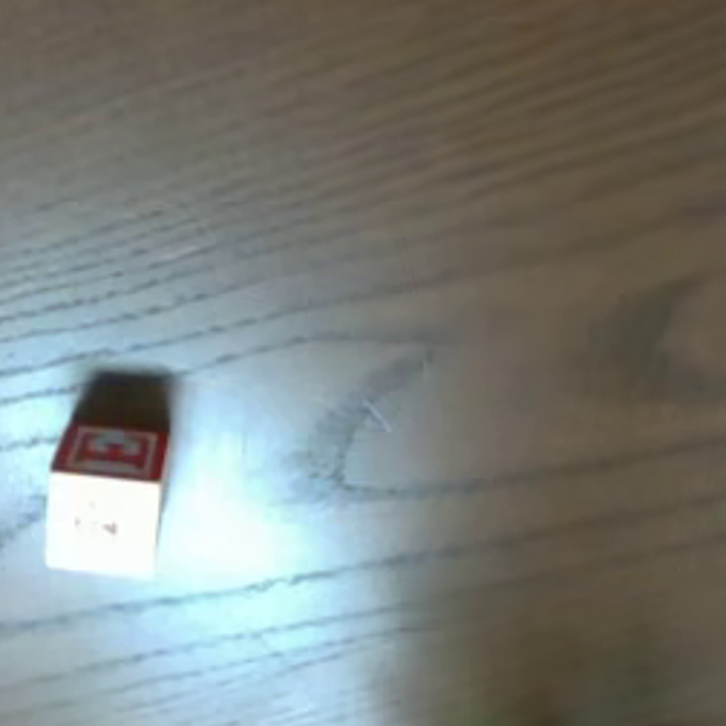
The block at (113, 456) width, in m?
0.029 m

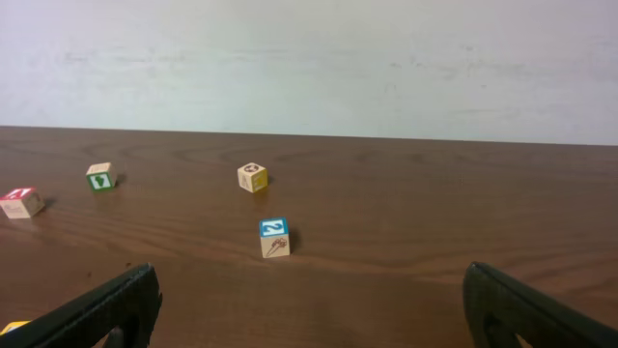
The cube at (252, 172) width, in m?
0.040 m

